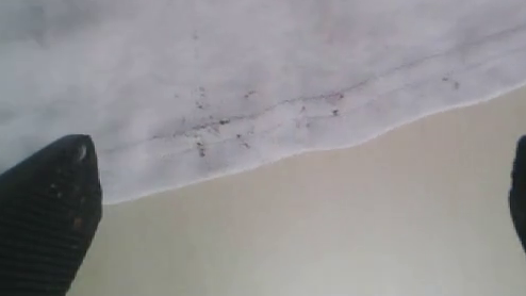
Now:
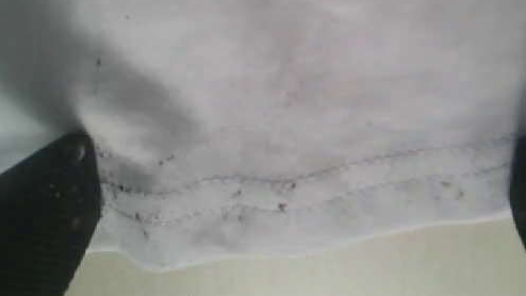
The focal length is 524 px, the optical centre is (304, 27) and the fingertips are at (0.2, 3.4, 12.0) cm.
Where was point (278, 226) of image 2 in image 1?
[334, 125]
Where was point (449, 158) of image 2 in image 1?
[446, 60]
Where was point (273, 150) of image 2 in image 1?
[323, 75]
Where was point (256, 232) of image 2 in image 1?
[320, 132]
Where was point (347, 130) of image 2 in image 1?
[373, 53]
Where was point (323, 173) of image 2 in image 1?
[360, 84]
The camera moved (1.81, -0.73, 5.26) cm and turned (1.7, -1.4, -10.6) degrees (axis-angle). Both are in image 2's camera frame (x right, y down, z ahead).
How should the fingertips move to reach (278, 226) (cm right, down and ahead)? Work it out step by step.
Same point in image 1: (334, 125)
Lens distortion: small
Corrected for the turn = (334, 125) rotated by (-1.7, 1.4, 10.6) degrees = (327, 146)
Parallax in y = 146 - 226 = -80 px
Pixels from centre = 146 - 27 = 119 px
Depth = (focal length * move down - pixels from centre * move ahead) / parallax = (524 * (-0.73) - 119 * 5.26) / (-80) = (-382.52 - 625.94) / (-80) = -1008.46 / (-80) = 12.6 cm
Right of the camera = (x - centre x) * depth / focal length = (278 - 304) * 12.6 / 524 = -0.6 cm
Down from the camera = (y - centre y) * depth / focal length = (226 - 27) * 12.6 / 524 = 4.8 cm
From the fingertips = (right, down, depth) - fingertips = (-0.6, 4.8, 12.6) - (0.2, 3.4, 12.0) = (-0.8, 1.4, 0.6) cm
Would the fingertips close on that exact spot? maybe
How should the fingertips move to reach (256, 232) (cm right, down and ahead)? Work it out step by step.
Same point in image 1: (320, 132)
Lens distortion: small
Corrected for the turn = (320, 132) rotated by (-1.7, 1.4, 10.6) degrees = (312, 151)
Parallax in y = 151 - 232 = -81 px
Pixels from centre = 151 - 27 = 124 px
Depth = (focal length * move down - pixels from centre * move ahead) / parallax = (524 * (-0.73) - 124 * 5.26) / (-81) = (-382.52 - 652.24) / (-81) = -1034.76 / (-81) = 12.8 cm
Right of the camera = (x - centre x) * depth / focal length = (256 - 304) * 12.8 / 524 = -1.2 cm
Down from the camera = (y - centre y) * depth / focal length = (232 - 27) * 12.8 / 524 = 5.0 cm
From the fingertips = (right, down, depth) - fingertips = (-1.2, 5.0, 12.8) - (0.2, 3.4, 12.0) = (-1.4, 1.6, 0.8) cm
Would the fingertips close on that exact spot? no
